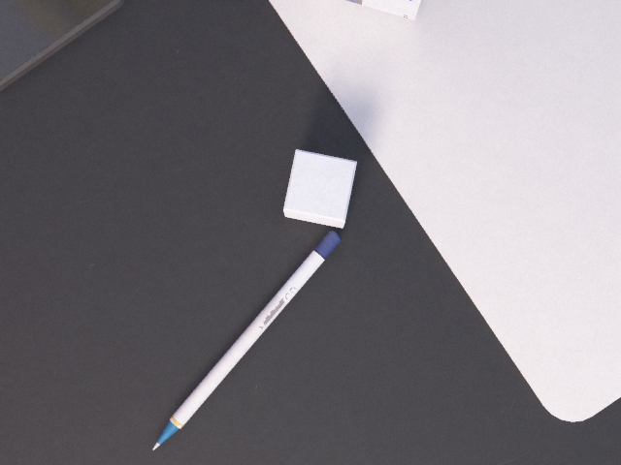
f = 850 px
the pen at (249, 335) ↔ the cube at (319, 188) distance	0.08 m
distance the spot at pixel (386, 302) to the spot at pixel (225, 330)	0.08 m
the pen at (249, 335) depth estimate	0.40 m
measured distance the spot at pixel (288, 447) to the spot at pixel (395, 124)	0.16 m
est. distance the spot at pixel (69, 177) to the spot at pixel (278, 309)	0.12 m
